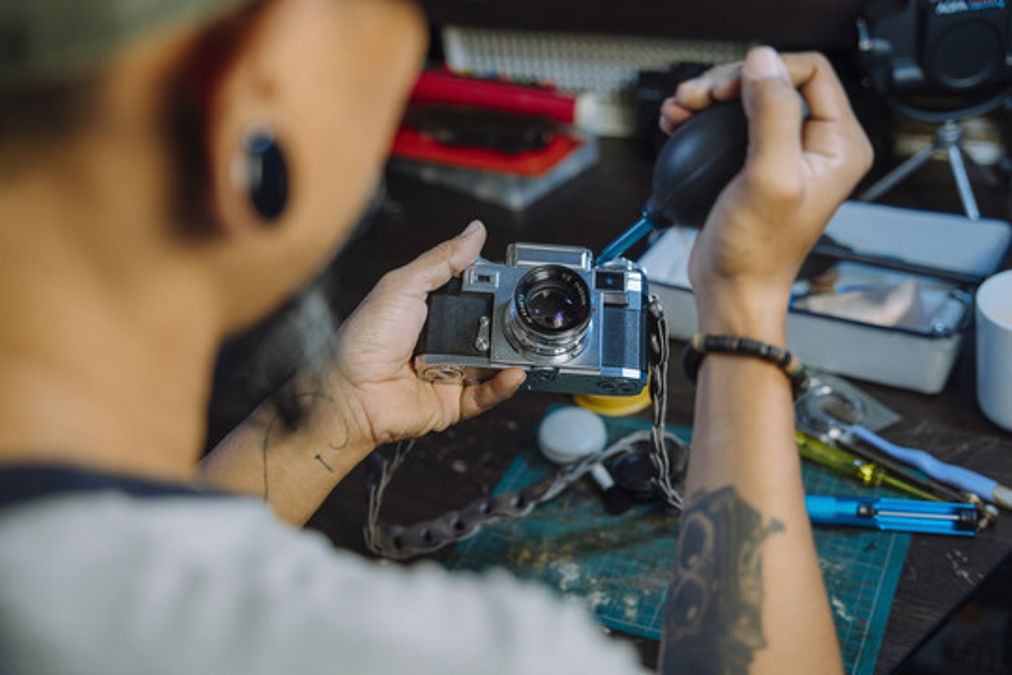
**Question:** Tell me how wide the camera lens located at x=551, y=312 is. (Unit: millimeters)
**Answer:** Approx. 49 millimeters

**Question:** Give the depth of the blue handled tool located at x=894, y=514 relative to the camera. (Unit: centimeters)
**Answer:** Approx. 83.2 centimeters

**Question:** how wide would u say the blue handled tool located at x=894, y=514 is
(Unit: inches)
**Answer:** Approx. 0.7 inches

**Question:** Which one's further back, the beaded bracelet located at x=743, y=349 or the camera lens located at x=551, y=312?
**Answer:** The camera lens

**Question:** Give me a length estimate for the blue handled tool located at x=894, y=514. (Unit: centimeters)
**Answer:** Approx. 10.6 centimeters

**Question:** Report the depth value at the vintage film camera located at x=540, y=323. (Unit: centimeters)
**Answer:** Approx. 84.9 centimeters

